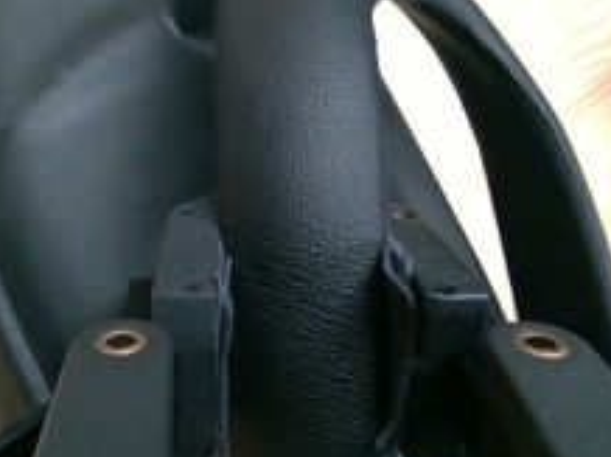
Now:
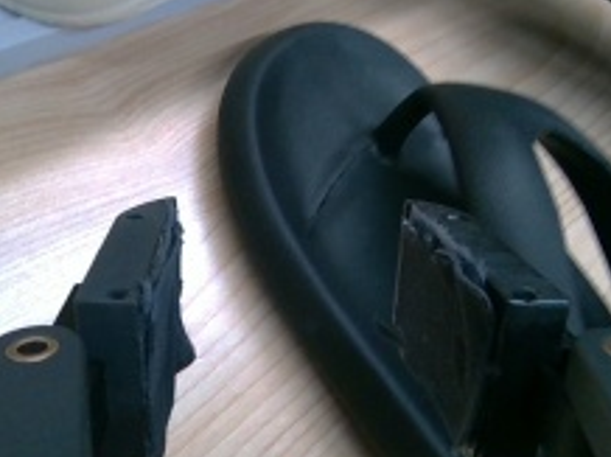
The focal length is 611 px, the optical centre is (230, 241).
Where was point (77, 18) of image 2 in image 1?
out of view
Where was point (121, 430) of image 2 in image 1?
on the gripper
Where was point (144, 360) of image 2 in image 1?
on the gripper
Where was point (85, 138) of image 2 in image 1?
out of view
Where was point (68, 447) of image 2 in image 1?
on the gripper
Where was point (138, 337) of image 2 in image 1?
on the gripper
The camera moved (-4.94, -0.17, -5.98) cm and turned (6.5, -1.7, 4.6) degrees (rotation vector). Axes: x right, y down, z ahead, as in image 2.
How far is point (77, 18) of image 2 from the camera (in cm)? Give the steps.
In image 1: out of view, so can't triangulate
Depth ≈ 19.1 cm
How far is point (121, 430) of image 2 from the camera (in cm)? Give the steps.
In image 1: it moves with the camera, so can't triangulate
Depth ≈ 8.0 cm
